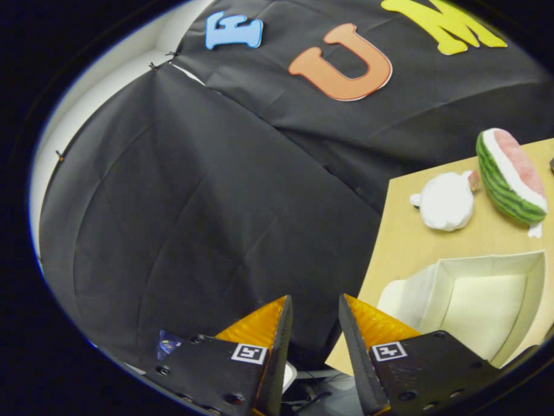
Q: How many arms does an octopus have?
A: Eight arms.
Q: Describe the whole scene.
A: A two-fingered gripper with orange pads points toward a large black fabric backdrop, which has colorful letters along its top. To the right is a light tan table with a white plush toy, a plush watermelon slice and an open cream-colored container.
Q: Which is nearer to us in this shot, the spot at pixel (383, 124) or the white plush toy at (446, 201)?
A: The white plush toy at (446, 201) is closest.
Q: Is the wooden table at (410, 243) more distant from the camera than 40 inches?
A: No
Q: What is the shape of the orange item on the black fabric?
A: It is shaped like the letter U.
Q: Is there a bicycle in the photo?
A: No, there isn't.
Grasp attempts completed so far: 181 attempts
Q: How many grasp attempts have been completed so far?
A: So far, 181 attempts have been completed.
